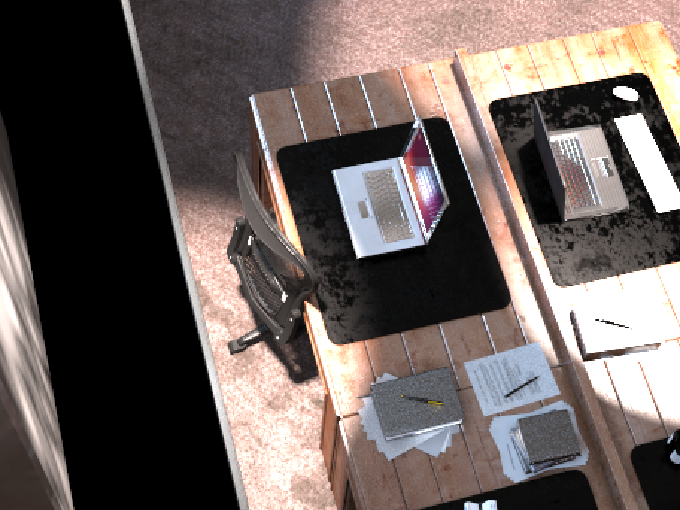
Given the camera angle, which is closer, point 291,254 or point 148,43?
point 291,254

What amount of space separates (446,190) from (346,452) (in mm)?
1105

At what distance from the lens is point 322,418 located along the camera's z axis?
16.2 ft

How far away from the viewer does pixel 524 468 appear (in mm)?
4484

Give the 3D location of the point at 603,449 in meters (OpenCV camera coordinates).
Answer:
(0.89, 0.66, 4.45)

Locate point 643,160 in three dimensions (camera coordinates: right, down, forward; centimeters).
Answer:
(117, -37, 507)

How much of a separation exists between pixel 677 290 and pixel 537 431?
840 mm

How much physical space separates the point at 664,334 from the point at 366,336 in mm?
1086

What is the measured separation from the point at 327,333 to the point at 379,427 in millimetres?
393

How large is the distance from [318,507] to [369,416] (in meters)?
0.76

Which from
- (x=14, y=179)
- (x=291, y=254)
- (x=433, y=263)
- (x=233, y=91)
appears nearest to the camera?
(x=291, y=254)

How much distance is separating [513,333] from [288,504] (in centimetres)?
115

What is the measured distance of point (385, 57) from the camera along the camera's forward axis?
6.17 m

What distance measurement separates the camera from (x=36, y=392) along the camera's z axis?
14.6ft

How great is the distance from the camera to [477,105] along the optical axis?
200 inches

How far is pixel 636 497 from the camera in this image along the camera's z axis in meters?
4.46

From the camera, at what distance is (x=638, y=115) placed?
204 inches

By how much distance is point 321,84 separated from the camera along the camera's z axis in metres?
5.19

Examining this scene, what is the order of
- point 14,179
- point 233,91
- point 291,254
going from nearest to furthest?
1. point 291,254
2. point 14,179
3. point 233,91

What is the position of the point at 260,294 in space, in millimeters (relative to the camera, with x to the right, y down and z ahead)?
(-303, 151, 5071)

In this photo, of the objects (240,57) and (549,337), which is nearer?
(549,337)

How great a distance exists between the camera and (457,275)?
4.82 m

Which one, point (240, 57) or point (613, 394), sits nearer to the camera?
point (613, 394)
